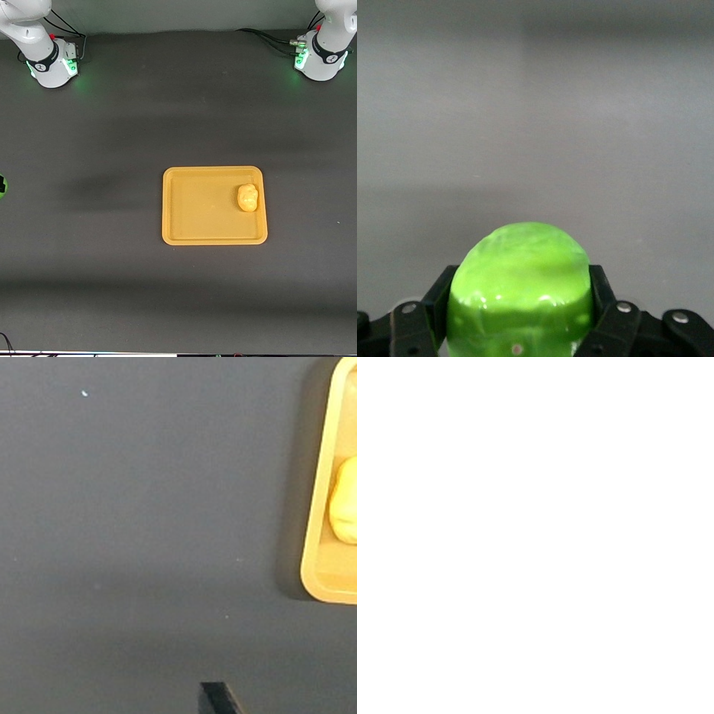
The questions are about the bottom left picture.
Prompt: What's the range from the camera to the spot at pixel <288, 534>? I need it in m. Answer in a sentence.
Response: In camera coordinates, the spot at pixel <288, 534> has a depth of 0.636 m.

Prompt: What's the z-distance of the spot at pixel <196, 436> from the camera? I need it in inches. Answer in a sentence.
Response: The spot at pixel <196, 436> has a depth from the camera of 23.4 in.

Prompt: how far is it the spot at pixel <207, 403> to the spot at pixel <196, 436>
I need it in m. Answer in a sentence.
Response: The actual distance between the spot at pixel <207, 403> and the spot at pixel <196, 436> is close to 0.034 m.

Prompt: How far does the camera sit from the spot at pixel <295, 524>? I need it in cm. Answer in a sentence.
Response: The camera is separated from the spot at pixel <295, 524> by 63.5 cm.

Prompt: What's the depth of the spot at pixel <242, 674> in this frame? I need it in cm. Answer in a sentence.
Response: In camera coordinates, the spot at pixel <242, 674> has a depth of 66.3 cm.

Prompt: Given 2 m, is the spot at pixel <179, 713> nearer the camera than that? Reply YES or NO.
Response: YES.

